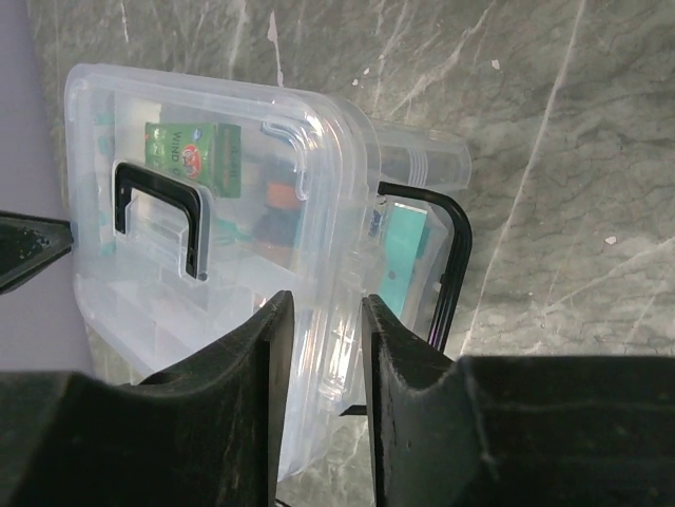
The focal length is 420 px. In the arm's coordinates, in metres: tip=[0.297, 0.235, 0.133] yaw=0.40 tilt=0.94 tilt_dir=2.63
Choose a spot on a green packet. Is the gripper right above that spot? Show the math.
Green packet: pixel (195, 152)
Spot straight below the gripper: (336, 297)
Error right in the picture ≈ -0.077 m
Error up in the picture ≈ 0.052 m
Picture right, in the arm's axes = (cos(yaw), sin(yaw)) = (cos(0.40), sin(0.40)) = (0.921, 0.389)
Picture up, in the arm's axes = (-sin(yaw), cos(yaw)) = (-0.389, 0.921)
Move = error right × picture right + error up × picture up = -0.077 × (0.921, 0.389) + 0.052 × (-0.389, 0.921) = (-0.091, 0.018) m
Goal = tip + move = (0.297, 0.235) + (-0.091, 0.018) = (0.206, 0.253) m
Length of the move = √((-0.091)² + 0.018²) = 0.093 m
Lined up (within 0.02 m)? 0.093 ≥ 0.02, so no
